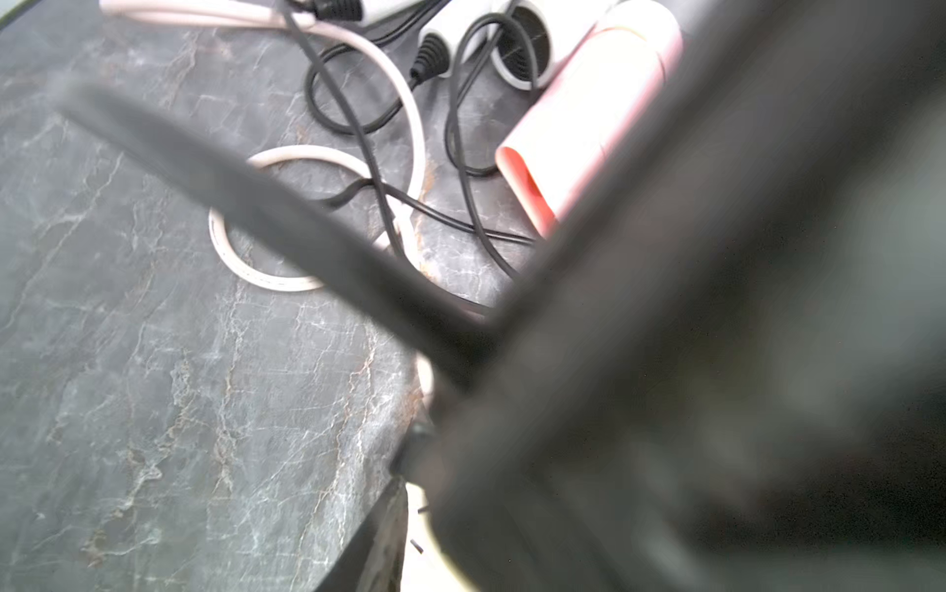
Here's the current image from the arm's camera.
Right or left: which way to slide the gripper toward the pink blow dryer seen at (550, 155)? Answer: Easy: right.
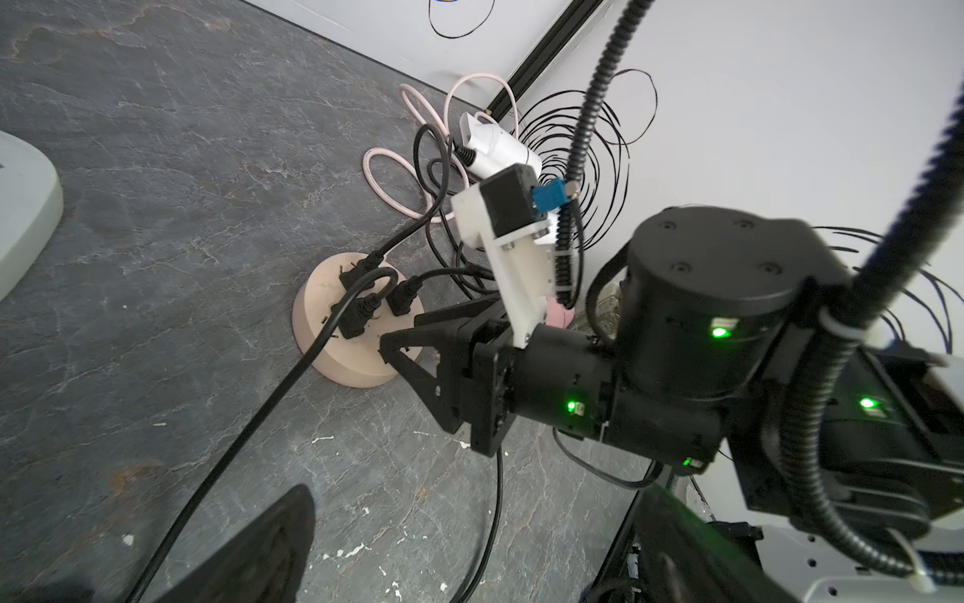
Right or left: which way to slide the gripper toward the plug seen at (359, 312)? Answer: Easy: left.
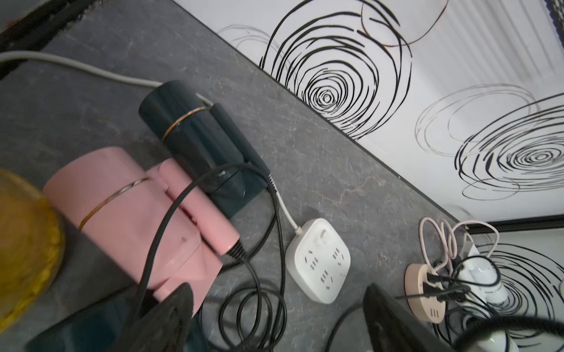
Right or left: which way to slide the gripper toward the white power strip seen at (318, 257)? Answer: Easy: right.
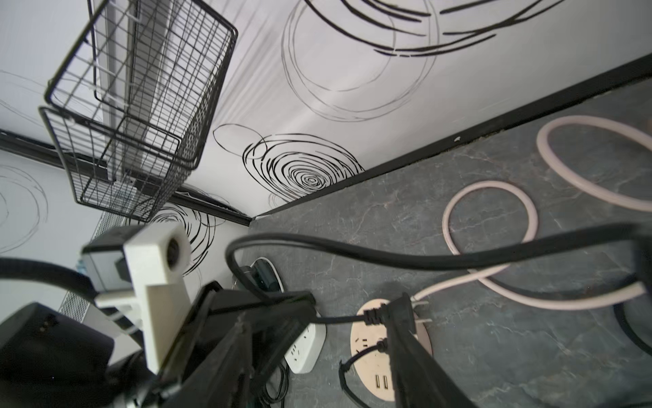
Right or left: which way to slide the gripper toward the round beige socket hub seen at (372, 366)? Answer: Easy: right.
